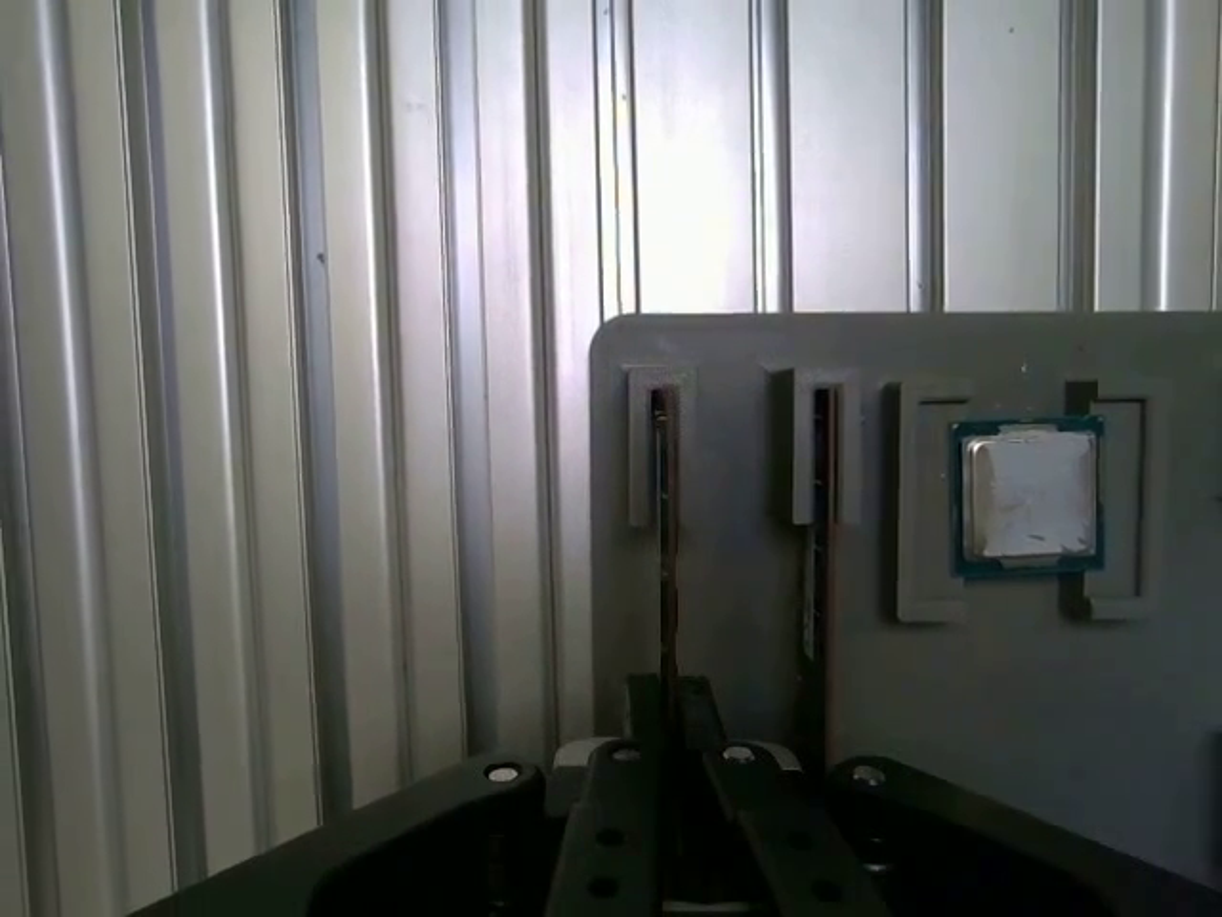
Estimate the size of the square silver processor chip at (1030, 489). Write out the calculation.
Physical span ~ 3.2 cm
Edges: (1030, 426), (1030, 562)
Span in the image = 562 - 426 = 136 px
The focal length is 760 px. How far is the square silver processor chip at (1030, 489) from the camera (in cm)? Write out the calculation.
Depth = focal length * physical span / span in the image = 760 * 3.2 / 136 = 17.9 cm
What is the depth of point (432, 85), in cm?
18.9
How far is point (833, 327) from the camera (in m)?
0.187
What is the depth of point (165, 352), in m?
0.191
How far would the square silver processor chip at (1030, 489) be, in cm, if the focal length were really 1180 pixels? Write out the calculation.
Depth = focal length * physical span / span in the image = 1180 * 3.2 / 136 = 27.8 cm
